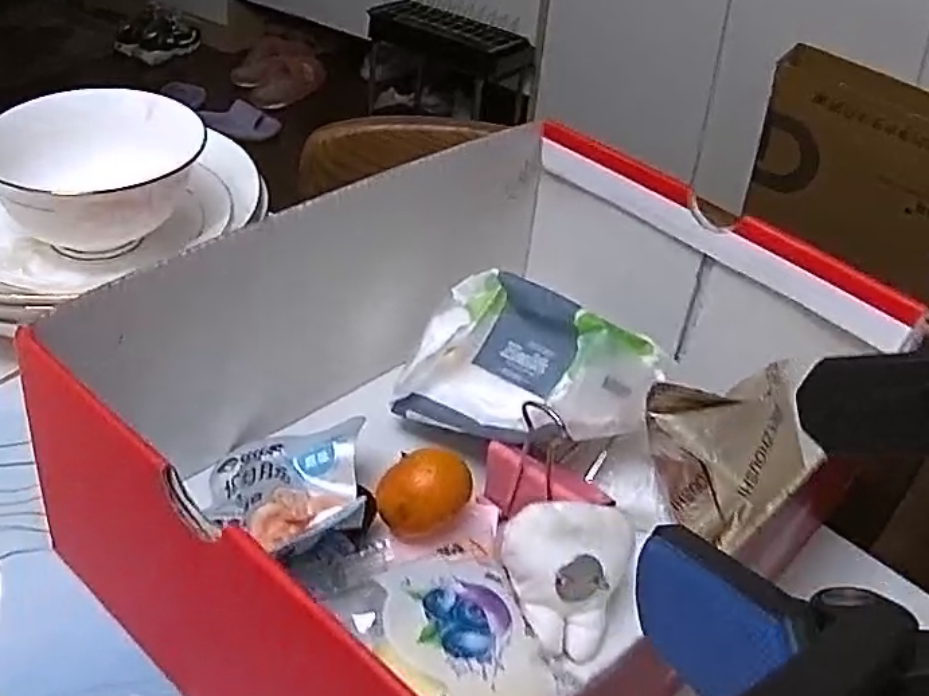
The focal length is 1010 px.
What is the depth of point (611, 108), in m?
2.036
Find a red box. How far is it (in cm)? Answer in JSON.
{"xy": [288, 324], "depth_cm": 40.9}
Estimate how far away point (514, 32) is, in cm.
211.8
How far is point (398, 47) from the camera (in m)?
2.193
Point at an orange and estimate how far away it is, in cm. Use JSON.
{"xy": [422, 493], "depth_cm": 35.5}
